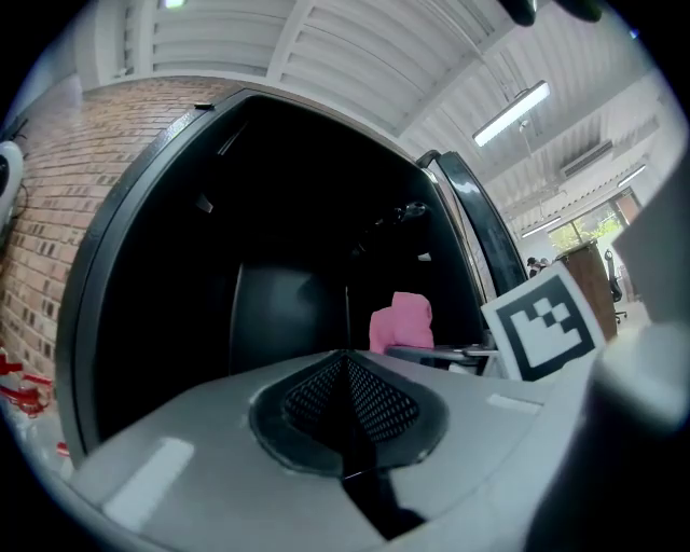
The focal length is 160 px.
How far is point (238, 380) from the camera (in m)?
0.06
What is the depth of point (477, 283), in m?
0.18
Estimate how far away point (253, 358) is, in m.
0.29
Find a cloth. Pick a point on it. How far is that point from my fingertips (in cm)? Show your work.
Where the fingertips would meet: pixel (355, 347), depth ≈ 11.0 cm
Cloth: pixel (401, 320), depth ≈ 17.8 cm
Forward = object depth - fingertip depth = 17.8 - 11.0 = 6.8 cm
Right of the fingertips ≈ 5.8 cm
Down from the fingertips ≈ 0.2 cm
Distance = sqrt(forward^2 + right^2 + down^2) = sqrt(6.8^2 + 5.8^2 + 0.2^2) = 8.9 cm
